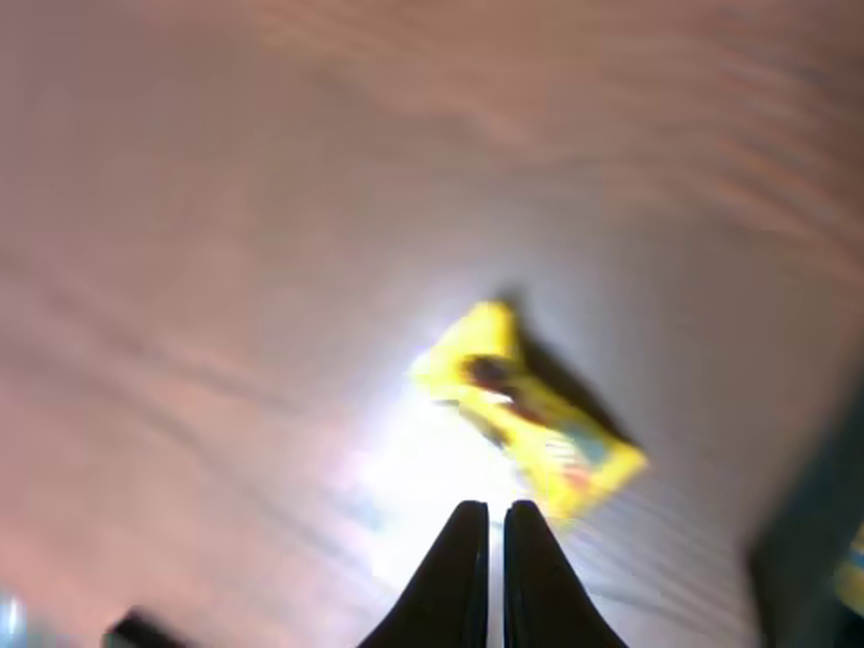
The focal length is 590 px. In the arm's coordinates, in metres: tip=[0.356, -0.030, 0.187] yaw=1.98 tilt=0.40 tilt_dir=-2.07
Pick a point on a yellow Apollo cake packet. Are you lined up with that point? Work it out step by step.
Yellow Apollo cake packet: pixel (578, 461)
Going straight down, the gripper lands at: (593, 338)
Error right in the picture ≈ -0.004 m
Error up in the picture ≈ -0.056 m
Picture right, in the arm's axes = (cos(yaw), sin(yaw)) = (cos(1.98), sin(1.98)) = (-0.398, 0.917)
Picture up, in the arm's axes = (-sin(yaw), cos(yaw)) = (-0.917, -0.398)
Move = error right * picture right + error up * picture up = -0.004 * (-0.398, 0.917) + (-0.056) * (-0.917, -0.398) = (0.053, 0.019) m
Target = tip + move = (0.356, -0.030) + (0.053, 0.019) = (0.409, -0.011) m
Distance to move = sqrt(0.053^2 + 0.019^2) = 0.056 m
Lined up (within 0.02 m)? 0.056 >= 0.02, so no
